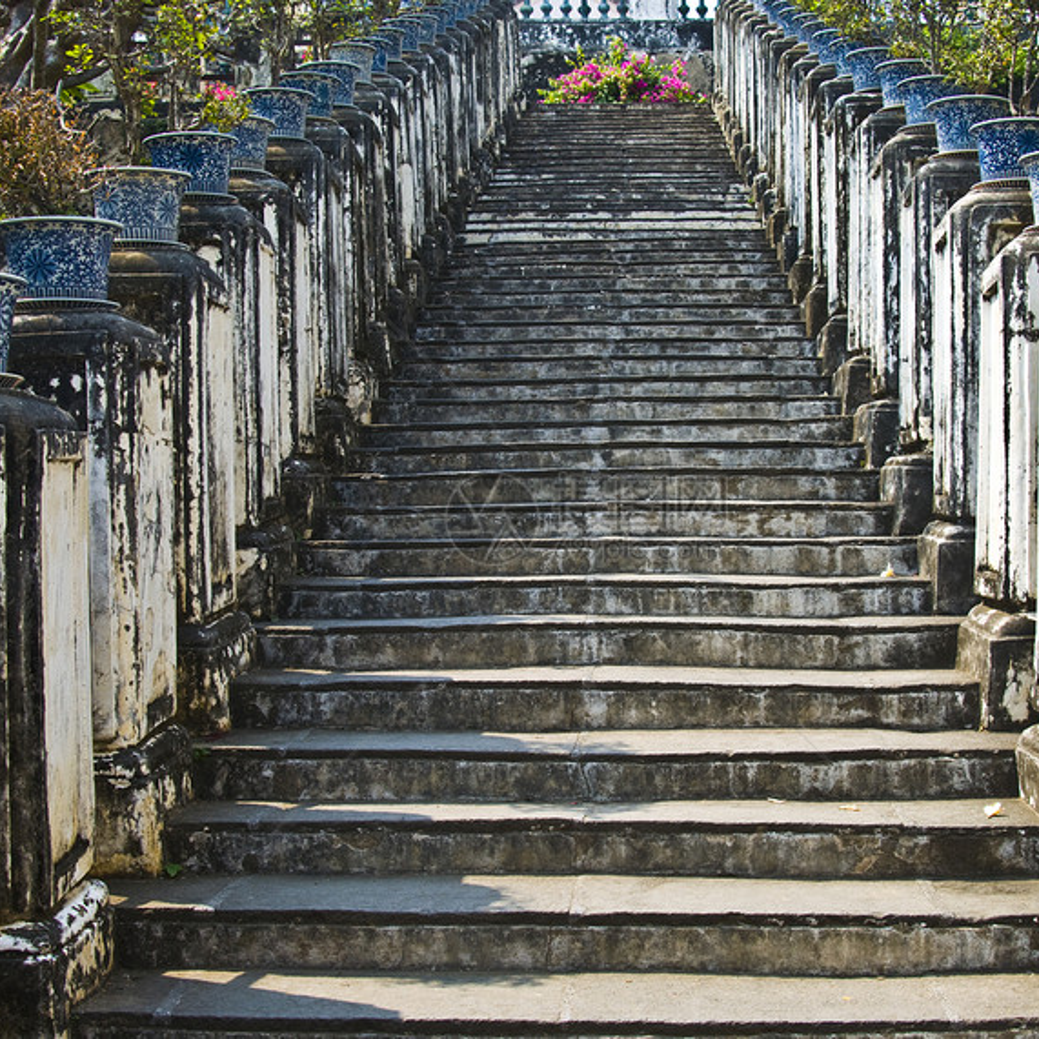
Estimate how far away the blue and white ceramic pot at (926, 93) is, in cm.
741.4
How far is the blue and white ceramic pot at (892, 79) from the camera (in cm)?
820.3
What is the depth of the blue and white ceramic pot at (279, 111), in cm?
757.4
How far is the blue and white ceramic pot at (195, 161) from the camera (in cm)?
604.7
